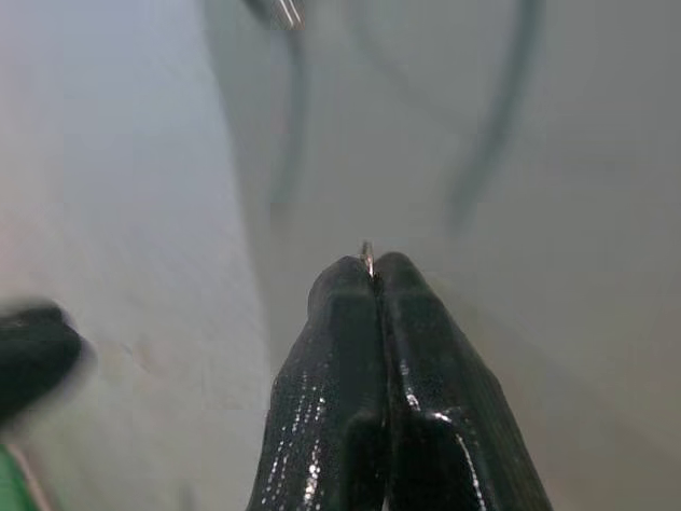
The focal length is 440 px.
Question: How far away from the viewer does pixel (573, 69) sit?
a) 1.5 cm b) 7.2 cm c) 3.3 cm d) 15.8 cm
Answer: b

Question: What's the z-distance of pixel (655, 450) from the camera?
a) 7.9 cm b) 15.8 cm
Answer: a

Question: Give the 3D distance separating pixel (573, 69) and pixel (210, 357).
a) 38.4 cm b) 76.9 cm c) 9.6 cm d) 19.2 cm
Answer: d

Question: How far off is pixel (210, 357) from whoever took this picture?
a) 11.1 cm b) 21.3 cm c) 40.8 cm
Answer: b

